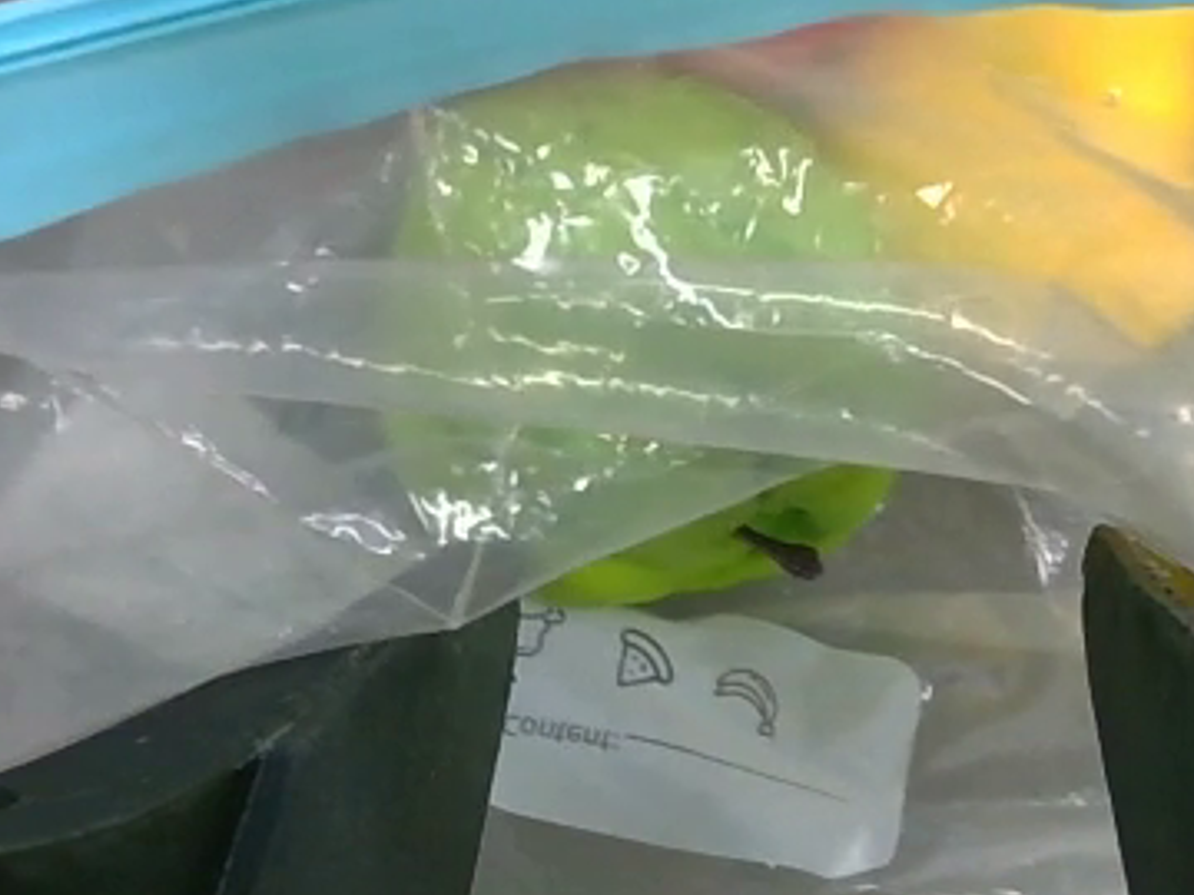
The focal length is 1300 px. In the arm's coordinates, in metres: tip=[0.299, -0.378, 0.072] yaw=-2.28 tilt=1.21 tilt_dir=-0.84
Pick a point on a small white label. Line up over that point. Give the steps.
Small white label: at (721, 744)
Going straight down, the gripper lands at: (693, 623)
Gap right in the picture: about 0.005 m
Gap up in the picture: about -0.017 m
Picture right, in the arm's axes = (cos(yaw), sin(yaw)) = (cos(-2.28), sin(-2.28)) = (-0.651, -0.759)
Picture up, in the arm's axes = (-sin(yaw), cos(yaw)) = (0.759, -0.651)
Move = gap right * picture right + gap up * picture up = 0.005 * (-0.651, -0.759) + (-0.017) * (0.759, -0.651) = (-0.016, 0.007) m
Target = tip + move = (0.299, -0.378) + (-0.016, 0.007) = (0.283, -0.371) m
Length of the move = sqrt((-0.016)^2 + 0.007^2) = 0.017 m
Lined up already (within 0.02 m)? 0.017 < 0.02, so yes
